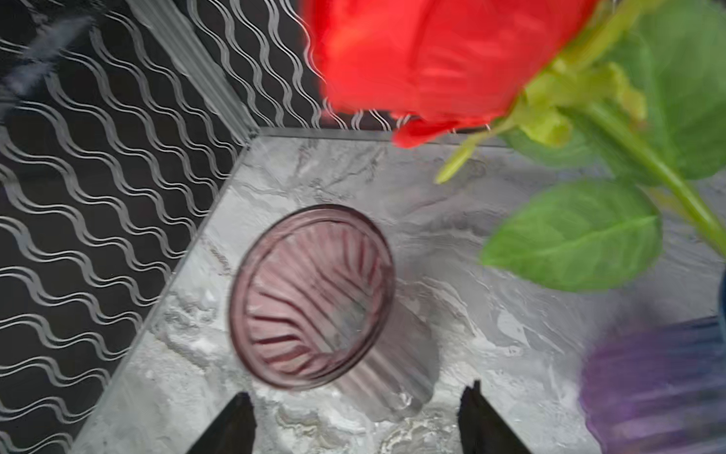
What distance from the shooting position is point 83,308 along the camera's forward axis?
459mm

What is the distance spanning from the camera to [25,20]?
1.184ft

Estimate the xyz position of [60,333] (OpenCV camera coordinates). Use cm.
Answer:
(-40.7, 13.3, 43.7)

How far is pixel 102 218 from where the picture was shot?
0.467m

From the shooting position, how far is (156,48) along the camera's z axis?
1.667 feet

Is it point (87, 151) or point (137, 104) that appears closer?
point (87, 151)

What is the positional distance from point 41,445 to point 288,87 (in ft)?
1.948

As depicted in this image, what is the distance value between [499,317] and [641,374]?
0.131 metres

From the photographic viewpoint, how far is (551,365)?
0.313 meters

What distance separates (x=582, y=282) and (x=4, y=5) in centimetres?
56.7

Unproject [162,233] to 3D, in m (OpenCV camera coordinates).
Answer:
(-0.341, 0.009, 0.555)

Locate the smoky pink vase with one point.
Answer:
(310, 296)

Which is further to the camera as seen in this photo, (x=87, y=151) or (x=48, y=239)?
(x=87, y=151)

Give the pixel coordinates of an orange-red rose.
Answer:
(436, 27)

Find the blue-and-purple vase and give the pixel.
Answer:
(715, 420)

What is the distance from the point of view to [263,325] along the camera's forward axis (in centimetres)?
18.5

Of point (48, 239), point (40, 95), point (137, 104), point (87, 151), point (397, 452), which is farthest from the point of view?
point (137, 104)

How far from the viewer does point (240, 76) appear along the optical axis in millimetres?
579

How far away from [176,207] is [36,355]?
0.260m

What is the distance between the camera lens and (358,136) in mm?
546
